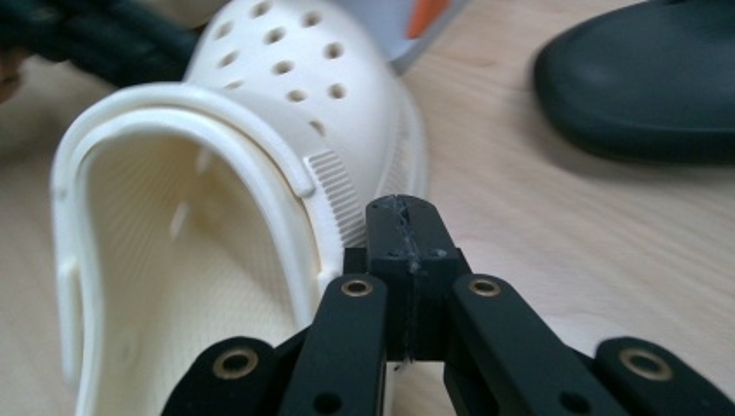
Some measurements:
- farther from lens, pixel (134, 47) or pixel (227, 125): pixel (134, 47)
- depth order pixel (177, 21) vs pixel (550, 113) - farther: pixel (177, 21)
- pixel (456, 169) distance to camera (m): 0.186
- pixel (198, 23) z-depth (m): 0.248
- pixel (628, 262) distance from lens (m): 0.152
